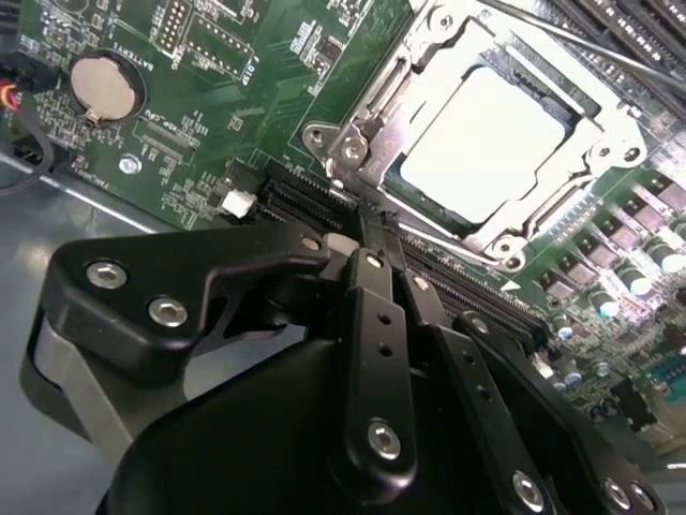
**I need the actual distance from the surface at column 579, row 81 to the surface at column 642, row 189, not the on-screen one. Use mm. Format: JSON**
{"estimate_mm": 51}

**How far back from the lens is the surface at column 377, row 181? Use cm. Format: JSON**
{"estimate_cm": 14.7}

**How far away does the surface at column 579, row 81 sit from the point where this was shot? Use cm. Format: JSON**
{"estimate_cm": 13.2}

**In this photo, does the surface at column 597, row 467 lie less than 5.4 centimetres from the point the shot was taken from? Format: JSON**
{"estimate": false}

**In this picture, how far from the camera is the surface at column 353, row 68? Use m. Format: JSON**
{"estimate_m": 0.134}

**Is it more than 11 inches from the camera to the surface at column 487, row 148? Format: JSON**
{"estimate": false}

